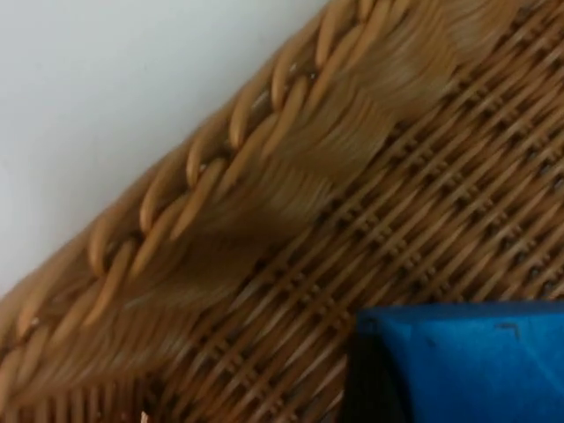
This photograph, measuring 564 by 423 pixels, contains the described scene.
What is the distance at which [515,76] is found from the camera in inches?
6.01

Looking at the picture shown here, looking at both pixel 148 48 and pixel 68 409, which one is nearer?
pixel 68 409

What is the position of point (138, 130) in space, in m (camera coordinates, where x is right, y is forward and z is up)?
(-0.044, 0.165, 0.027)

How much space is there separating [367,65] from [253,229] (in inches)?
1.82

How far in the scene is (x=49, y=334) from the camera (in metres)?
0.10

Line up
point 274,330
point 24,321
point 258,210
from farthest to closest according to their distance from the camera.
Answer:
point 274,330 > point 258,210 > point 24,321

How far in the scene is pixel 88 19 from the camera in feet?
0.55

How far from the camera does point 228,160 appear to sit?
0.10m

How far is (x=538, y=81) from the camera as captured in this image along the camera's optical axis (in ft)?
0.50

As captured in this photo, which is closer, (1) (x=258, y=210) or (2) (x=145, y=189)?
(2) (x=145, y=189)

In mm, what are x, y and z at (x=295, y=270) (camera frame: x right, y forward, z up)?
(3, 148, -13)

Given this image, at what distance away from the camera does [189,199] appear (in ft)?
0.33

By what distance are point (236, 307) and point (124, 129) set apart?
65mm

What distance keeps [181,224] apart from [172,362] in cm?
6.1

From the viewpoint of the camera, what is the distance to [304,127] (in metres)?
0.11

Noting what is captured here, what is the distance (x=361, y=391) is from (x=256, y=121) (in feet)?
0.19

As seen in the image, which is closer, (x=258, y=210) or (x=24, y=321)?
(x=24, y=321)

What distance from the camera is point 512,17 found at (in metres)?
0.15

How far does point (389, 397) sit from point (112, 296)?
5.7 centimetres

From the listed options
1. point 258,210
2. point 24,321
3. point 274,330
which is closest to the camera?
point 24,321

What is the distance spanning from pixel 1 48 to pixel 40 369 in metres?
0.11

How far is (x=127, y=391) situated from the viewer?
5.41 inches

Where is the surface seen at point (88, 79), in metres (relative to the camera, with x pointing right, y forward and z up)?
(-0.060, 0.166, 0.043)
